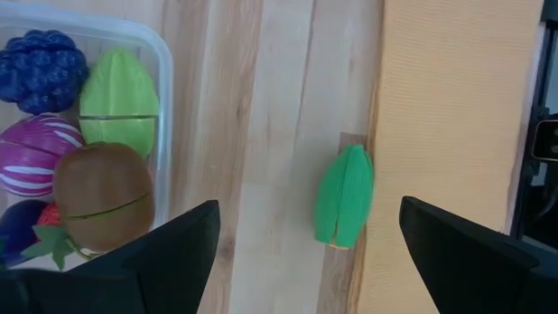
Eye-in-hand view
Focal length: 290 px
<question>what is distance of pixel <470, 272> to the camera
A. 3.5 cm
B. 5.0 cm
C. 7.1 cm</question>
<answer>C.</answer>
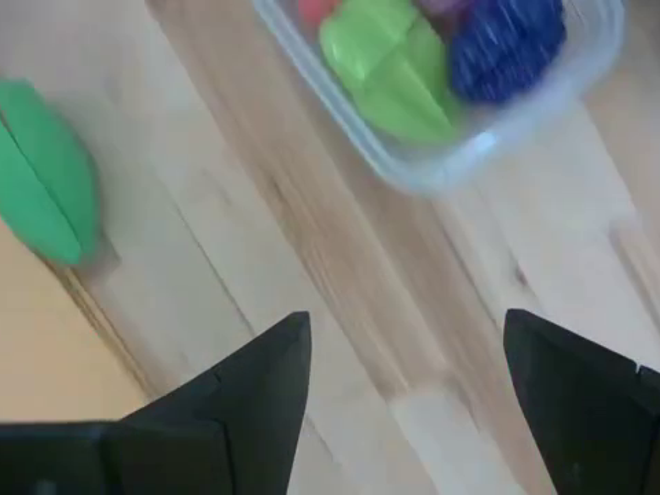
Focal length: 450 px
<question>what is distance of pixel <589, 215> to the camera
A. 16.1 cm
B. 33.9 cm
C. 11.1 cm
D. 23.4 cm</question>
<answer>D.</answer>
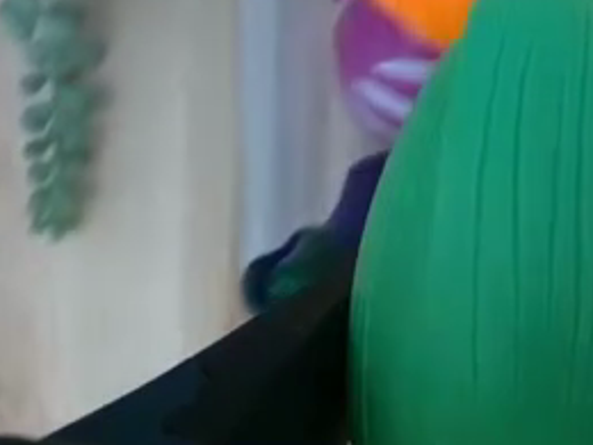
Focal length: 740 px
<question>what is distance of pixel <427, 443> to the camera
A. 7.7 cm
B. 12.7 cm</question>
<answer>A.</answer>
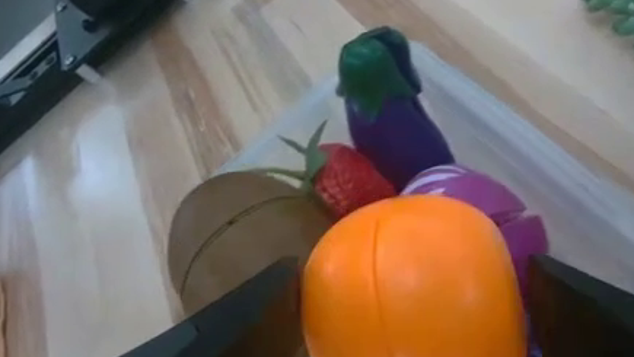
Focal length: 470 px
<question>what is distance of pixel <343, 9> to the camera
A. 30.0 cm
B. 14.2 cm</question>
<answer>A.</answer>
